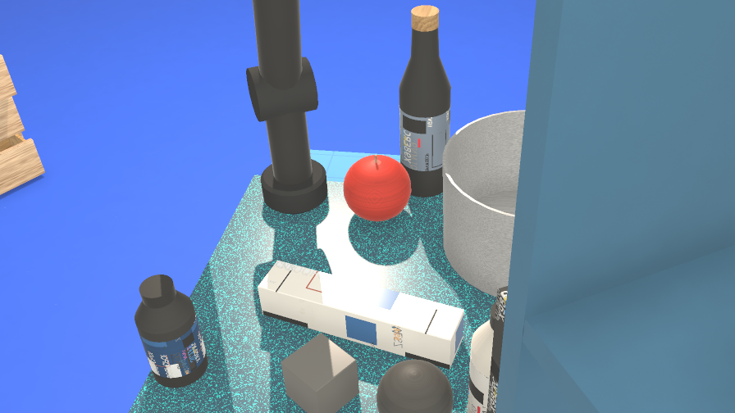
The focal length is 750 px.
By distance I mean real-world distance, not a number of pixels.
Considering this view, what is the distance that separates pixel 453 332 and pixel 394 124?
1671mm

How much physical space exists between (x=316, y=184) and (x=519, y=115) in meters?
0.252

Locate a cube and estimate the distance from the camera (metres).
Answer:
(321, 376), 0.658 metres

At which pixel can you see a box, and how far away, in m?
(362, 313), 0.723 m

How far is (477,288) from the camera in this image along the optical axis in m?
0.800

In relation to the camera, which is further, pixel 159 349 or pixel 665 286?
pixel 159 349

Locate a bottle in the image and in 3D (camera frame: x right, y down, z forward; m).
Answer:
[424,106], at (0.064, -0.113, 0.849)

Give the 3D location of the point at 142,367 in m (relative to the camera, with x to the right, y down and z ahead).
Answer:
(-0.482, 0.345, 1.611)

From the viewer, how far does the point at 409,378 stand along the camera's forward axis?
2.065 ft

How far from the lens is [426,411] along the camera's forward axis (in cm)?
62.0

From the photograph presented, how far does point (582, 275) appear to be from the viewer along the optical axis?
1.140 ft

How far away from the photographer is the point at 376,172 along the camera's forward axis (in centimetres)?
85.2

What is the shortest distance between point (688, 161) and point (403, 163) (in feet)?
1.962

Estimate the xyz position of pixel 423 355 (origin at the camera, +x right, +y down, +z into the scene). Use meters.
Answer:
(0.054, 0.142, 0.719)

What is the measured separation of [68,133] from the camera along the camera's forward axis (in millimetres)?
2368

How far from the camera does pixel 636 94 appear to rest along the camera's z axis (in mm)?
292

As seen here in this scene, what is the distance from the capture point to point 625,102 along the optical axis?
0.960 ft

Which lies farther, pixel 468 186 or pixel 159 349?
pixel 468 186

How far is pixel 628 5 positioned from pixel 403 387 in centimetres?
42.8

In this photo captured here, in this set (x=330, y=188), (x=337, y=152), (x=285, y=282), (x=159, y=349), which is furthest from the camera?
(x=337, y=152)
